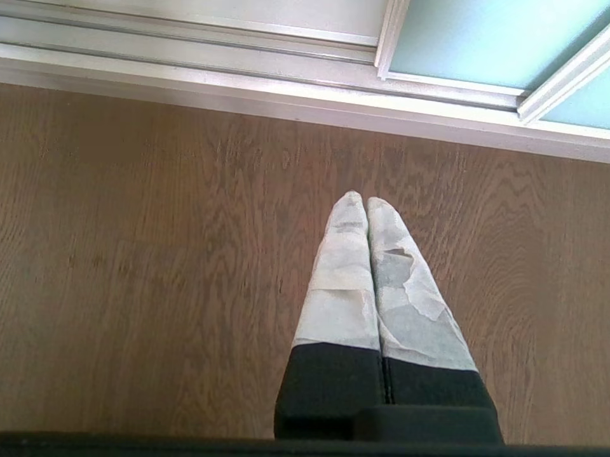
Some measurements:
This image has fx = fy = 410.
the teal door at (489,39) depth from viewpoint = 44 centimetres.
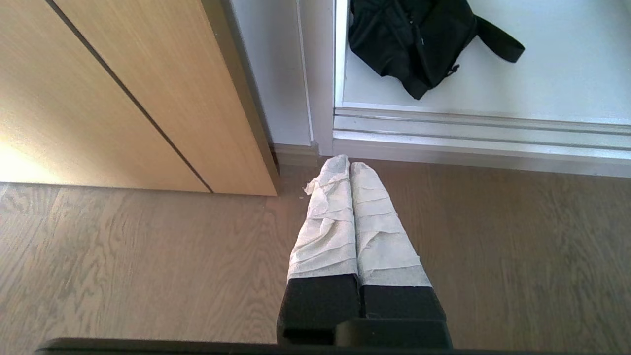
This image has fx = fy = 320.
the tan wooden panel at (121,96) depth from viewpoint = 43 centimetres.
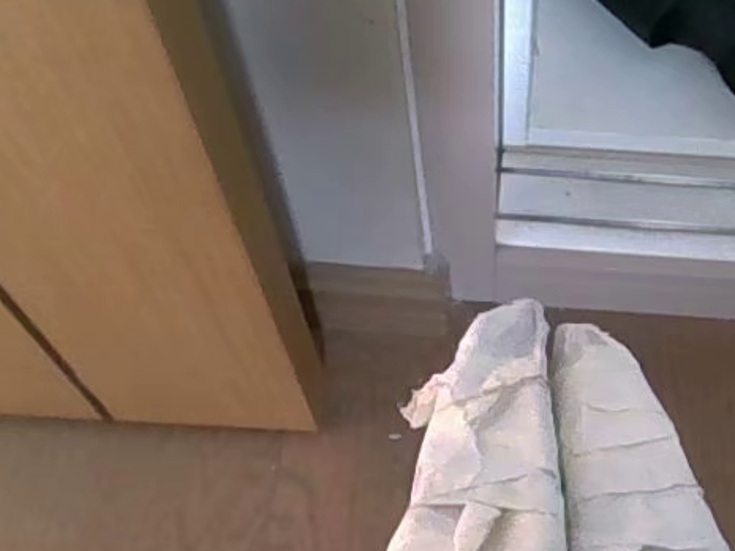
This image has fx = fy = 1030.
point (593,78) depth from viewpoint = 80 centimetres.
